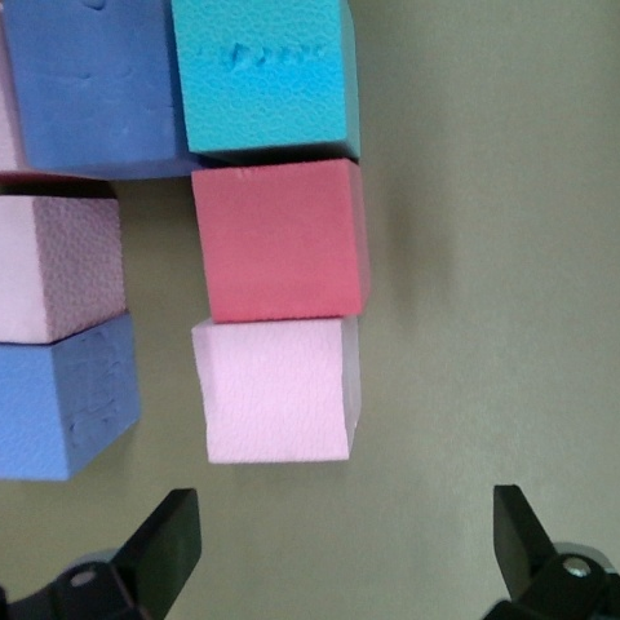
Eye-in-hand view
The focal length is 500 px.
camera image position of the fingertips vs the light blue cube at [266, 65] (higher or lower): Lower.
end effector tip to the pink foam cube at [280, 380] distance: 6cm.
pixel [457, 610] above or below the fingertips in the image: Below.
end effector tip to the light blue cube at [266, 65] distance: 15cm.
